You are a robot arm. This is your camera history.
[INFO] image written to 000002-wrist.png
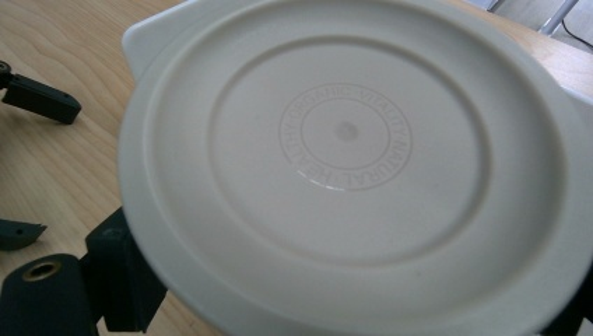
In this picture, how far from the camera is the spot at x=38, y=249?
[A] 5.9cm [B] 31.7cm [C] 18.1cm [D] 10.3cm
C
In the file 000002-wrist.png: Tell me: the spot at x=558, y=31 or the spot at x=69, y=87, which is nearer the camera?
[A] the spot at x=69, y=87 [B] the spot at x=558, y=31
A
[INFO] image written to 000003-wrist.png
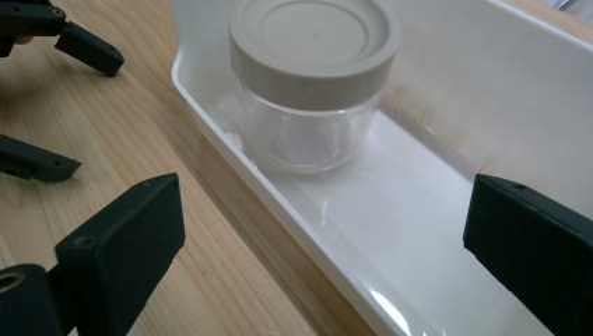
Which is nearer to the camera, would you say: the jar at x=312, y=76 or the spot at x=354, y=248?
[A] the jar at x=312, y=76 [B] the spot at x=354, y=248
A
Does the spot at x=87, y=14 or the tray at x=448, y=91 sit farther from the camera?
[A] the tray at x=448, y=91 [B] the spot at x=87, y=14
B
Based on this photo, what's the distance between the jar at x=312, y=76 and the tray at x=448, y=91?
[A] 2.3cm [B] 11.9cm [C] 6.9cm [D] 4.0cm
B
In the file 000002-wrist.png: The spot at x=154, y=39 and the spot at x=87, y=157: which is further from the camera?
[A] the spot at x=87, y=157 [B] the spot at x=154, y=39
A
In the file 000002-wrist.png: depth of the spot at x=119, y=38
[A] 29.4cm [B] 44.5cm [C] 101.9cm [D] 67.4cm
A
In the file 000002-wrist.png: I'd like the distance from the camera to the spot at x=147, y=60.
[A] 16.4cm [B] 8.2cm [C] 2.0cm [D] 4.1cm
A
